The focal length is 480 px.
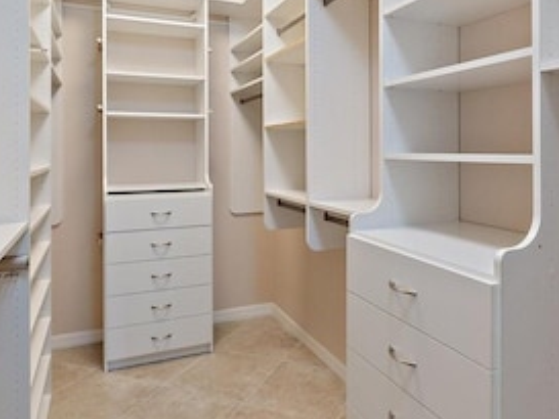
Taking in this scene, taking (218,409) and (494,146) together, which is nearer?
(494,146)

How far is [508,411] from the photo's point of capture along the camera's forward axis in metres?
1.13

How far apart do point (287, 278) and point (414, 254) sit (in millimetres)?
2341

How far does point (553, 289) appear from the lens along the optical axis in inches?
45.6

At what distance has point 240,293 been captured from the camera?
3881 millimetres

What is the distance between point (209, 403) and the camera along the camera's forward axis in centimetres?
270

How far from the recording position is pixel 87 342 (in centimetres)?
355

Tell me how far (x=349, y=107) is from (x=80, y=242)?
2.17 meters

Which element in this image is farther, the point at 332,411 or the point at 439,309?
the point at 332,411

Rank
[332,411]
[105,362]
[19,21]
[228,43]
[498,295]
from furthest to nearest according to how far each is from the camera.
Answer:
[228,43], [105,362], [332,411], [19,21], [498,295]

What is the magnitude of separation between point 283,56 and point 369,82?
2.29 ft

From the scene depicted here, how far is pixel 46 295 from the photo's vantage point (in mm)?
2779

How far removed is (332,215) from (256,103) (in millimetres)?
1577

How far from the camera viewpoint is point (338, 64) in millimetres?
2264

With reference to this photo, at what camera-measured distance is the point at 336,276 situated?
2.93 meters

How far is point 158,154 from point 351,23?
1.79 m

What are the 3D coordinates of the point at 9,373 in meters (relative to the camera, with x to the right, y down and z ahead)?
(-0.90, 0.53, 1.79)

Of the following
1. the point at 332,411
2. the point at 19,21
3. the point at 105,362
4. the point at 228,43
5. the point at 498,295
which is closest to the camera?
the point at 498,295

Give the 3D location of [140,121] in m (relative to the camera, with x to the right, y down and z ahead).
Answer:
(-0.96, -0.64, 3.43)

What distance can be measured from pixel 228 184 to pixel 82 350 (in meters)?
1.47

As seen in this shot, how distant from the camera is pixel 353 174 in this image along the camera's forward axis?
7.75 feet

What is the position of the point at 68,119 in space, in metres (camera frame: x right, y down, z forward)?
(-1.41, -0.64, 3.35)
